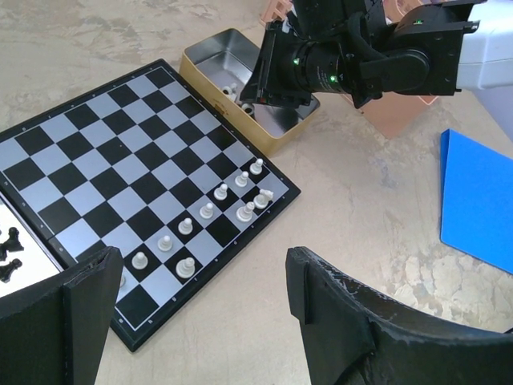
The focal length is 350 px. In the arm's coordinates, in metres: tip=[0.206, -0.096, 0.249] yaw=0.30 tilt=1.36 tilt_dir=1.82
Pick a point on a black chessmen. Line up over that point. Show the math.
Black chessmen: pixel (2, 272)
Spot straight below the gripper: (159, 334)
Gap right in the picture: about -0.157 m
Gap up in the picture: about 0.048 m
Picture right, in the arm's axes = (cos(yaw), sin(yaw)) = (cos(0.30), sin(0.30)) = (0.955, 0.296)
Picture up, in the arm's axes = (-sin(yaw), cos(yaw)) = (-0.296, 0.955)
Move = gap right * picture right + gap up * picture up = -0.157 * (0.955, 0.296) + 0.048 * (-0.296, 0.955) = (-0.164, -0.001) m
New position = tip + move = (0.206, -0.096) + (-0.164, -0.001) = (0.042, -0.097) m
Length of the move = sqrt((-0.164)^2 + (-0.001)^2) = 0.164 m
Lined up before the move (within 0.02 m)? 0.164 >= 0.02, so no
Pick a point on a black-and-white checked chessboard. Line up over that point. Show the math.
Black-and-white checked chessboard: pixel (109, 168)
Spot straight below the gripper: (159, 334)
Gap right in the picture: about -0.077 m
Gap up in the picture: about 0.175 m
Picture right, in the arm's axes = (cos(yaw), sin(yaw)) = (cos(0.30), sin(0.30)) = (0.955, 0.296)
Picture up, in the arm's axes = (-sin(yaw), cos(yaw)) = (-0.296, 0.955)
Move = gap right * picture right + gap up * picture up = -0.077 * (0.955, 0.296) + 0.175 * (-0.296, 0.955) = (-0.125, 0.144) m
New position = tip + move = (0.206, -0.096) + (-0.125, 0.144) = (0.081, 0.048) m
Length of the move = sqrt((-0.125)^2 + 0.144^2) = 0.191 m
Lined up before the move (within 0.02 m)? 0.191 >= 0.02, so no
